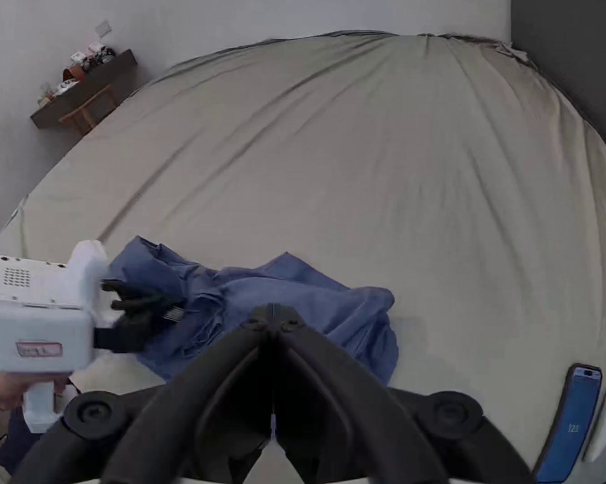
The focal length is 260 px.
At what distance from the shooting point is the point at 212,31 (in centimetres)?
103.4

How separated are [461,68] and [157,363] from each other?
100.9 cm

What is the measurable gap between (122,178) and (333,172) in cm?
52.7

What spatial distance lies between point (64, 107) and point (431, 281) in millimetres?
1908

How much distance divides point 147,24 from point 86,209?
140.7cm

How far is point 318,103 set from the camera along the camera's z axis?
561mm

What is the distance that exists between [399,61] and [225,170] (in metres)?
0.672

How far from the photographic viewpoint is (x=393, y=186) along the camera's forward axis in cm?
37.9

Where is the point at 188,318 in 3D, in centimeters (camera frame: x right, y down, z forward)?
(-12.7, 9.2, 27.0)

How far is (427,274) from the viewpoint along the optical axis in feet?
0.962

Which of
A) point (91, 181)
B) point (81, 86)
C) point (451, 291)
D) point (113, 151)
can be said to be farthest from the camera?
point (81, 86)

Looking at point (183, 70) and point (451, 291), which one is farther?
point (183, 70)

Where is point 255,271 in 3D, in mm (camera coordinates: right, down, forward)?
(-59, 38, 323)

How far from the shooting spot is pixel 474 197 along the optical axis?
0.338 m

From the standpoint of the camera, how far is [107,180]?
21.66 inches

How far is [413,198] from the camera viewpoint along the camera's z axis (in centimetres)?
35.9

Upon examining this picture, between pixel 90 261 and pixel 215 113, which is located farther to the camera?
pixel 215 113

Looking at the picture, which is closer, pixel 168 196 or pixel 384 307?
pixel 384 307

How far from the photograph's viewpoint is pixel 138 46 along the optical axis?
113.0 cm

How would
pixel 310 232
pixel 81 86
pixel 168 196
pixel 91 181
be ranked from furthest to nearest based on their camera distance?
1. pixel 81 86
2. pixel 91 181
3. pixel 168 196
4. pixel 310 232

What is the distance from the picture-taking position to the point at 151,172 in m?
0.523

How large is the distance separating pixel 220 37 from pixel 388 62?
1004mm

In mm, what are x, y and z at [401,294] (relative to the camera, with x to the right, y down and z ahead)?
(114, 63, 287)
